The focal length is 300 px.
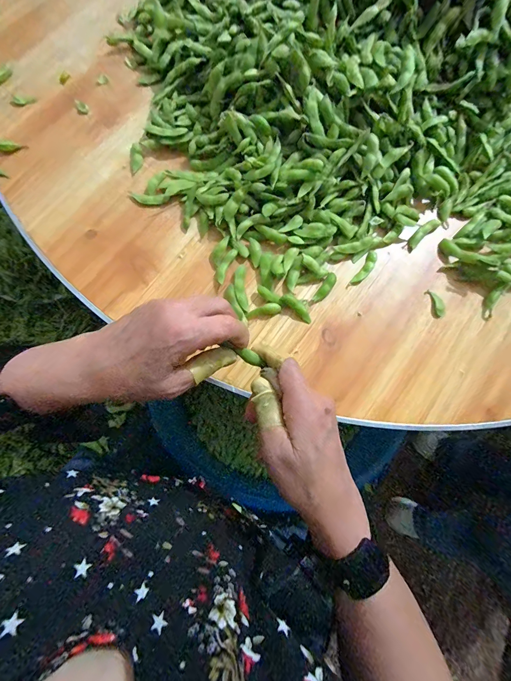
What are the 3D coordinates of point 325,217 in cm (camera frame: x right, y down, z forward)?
(8.0, -14.2, 34.7)

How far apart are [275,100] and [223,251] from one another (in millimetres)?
179

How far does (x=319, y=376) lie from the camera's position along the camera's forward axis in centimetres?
32.2

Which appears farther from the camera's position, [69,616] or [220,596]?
[220,596]

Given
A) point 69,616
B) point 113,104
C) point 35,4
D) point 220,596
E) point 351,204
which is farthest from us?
point 35,4

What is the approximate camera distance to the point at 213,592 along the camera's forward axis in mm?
204

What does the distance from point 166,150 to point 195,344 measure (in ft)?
0.982

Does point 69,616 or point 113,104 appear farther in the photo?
point 113,104

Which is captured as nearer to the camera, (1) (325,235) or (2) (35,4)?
(1) (325,235)

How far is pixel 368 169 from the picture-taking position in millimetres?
332

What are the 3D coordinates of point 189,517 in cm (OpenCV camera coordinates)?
(-5.6, 14.8, 25.2)

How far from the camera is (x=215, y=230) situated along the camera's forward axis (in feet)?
1.150

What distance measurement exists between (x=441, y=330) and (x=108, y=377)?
338mm

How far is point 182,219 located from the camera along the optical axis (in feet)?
1.178

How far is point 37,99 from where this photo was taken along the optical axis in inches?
15.93

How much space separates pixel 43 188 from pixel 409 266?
0.461m

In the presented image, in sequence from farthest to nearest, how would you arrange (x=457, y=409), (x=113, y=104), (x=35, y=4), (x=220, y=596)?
(x=35, y=4) → (x=113, y=104) → (x=457, y=409) → (x=220, y=596)

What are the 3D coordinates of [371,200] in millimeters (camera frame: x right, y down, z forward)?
(135, -163, 350)

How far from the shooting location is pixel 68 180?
37.5 centimetres

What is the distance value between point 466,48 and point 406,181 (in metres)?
0.151

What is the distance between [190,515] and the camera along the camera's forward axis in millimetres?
255

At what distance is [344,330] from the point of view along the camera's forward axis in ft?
1.098

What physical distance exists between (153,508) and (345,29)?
523mm
